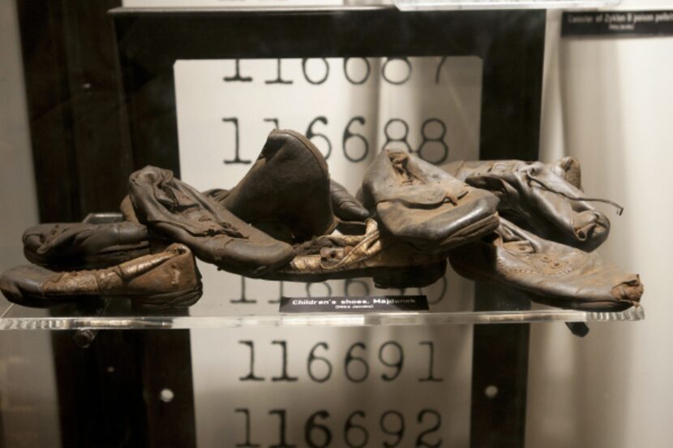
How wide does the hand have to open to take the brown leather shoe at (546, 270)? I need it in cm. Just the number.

5.4

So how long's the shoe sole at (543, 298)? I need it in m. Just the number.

0.164

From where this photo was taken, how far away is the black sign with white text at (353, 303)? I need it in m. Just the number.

1.158

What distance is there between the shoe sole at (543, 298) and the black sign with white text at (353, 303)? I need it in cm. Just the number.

16.9

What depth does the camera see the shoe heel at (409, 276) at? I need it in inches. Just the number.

47.3

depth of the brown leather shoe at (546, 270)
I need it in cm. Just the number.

115.1

